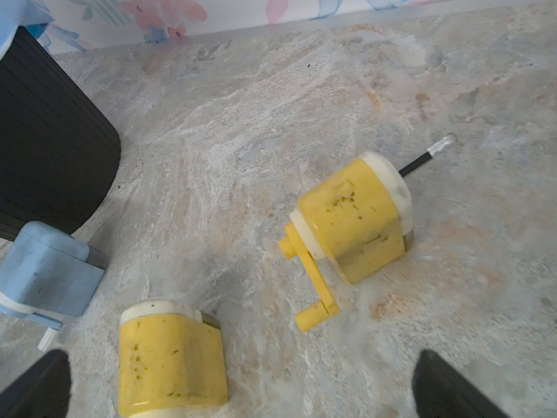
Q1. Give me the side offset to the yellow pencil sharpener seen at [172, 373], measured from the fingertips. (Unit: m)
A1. 0.047 m left

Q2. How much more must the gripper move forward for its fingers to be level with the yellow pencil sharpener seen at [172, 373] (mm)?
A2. 79 mm

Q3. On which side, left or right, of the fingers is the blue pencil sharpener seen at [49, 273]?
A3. left

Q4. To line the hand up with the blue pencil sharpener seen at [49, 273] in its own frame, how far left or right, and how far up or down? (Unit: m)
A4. 0.180 m left / 0.136 m down

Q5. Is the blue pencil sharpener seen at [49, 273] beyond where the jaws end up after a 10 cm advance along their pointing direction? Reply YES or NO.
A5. YES

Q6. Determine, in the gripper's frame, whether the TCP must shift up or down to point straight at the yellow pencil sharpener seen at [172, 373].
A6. down

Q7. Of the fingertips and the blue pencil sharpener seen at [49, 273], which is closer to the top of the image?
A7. the blue pencil sharpener seen at [49, 273]

